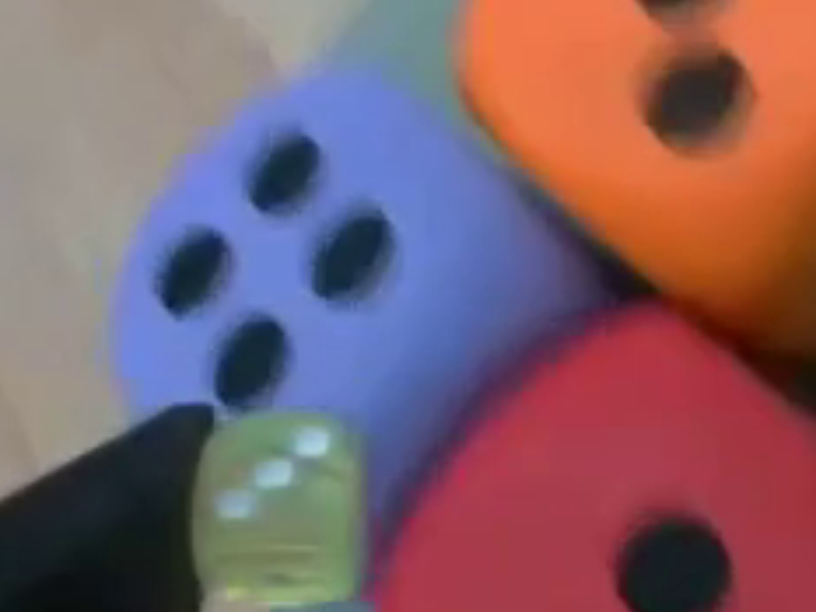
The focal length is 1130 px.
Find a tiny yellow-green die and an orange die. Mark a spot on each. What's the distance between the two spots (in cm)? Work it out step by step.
Tiny yellow-green die: pixel (278, 466), depth ≈ 9.9 cm
Orange die: pixel (775, 12), depth ≈ 16.2 cm
Gap in the image plane ≈ 8.2 cm
Depth gap = 16.2 - 9.9 = 6.3 cm
Straight-line distance = √(gap in the image plane² + depth gap²) = √(8.2² + 6.3²) = 10.3 cm
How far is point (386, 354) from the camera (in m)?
0.178
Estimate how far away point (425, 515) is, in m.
0.176
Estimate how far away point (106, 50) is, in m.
0.385
